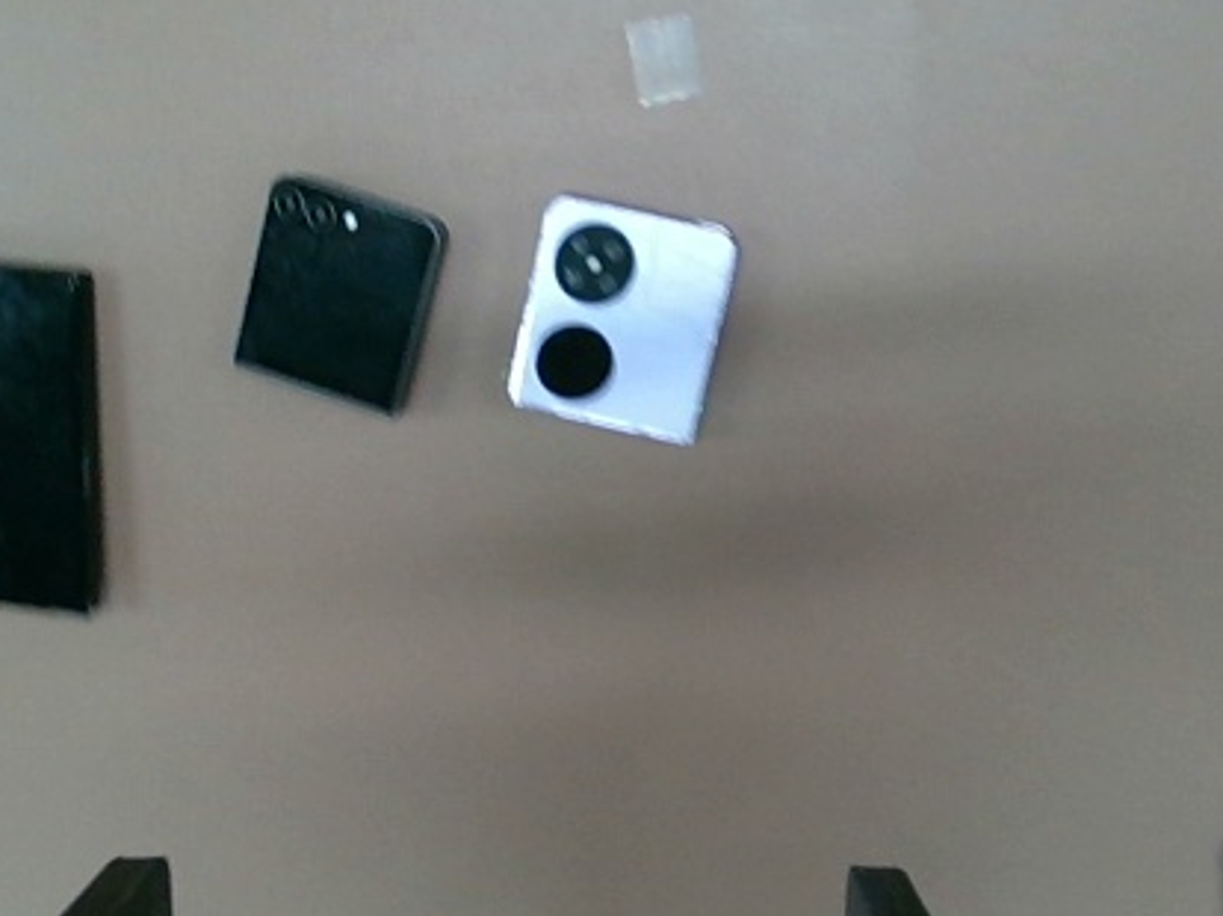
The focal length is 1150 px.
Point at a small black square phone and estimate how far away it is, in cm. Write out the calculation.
Location: (341, 294)
Opposite edges: (315, 388), (364, 196)
Size in the image = √((364 − 315)² + (388 − 196)²) = 198 px
Actual size ≈ 8.0 cm
Depth = focal length × actual size ÷ size in the image = 1150 × 8.0 ÷ 198 = 46.5 cm
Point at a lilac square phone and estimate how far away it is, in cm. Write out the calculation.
Location: (621, 314)
Opposite edges: (600, 426), (645, 215)
Size in the image = √((645 − 600)² + (426 − 215)²) = 216 px
Actual size ≈ 8.4 cm
Depth = focal length × actual size ÷ size in the image = 1150 × 8.4 ÷ 216 = 44.7 cm
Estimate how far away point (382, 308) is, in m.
0.46
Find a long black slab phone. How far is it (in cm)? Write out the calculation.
Location: (19, 432)
Opposite edges: (10, 265), (23, 604)
Size in the image = √((23 − 10)² + (604 − 265)²) = 339 px
Actual size ≈ 15.7 cm
Depth = focal length × actual size ÷ size in the image = 1150 × 15.7 ÷ 339 = 53.3 cm
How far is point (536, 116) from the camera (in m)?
0.44
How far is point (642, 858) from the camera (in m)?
0.53
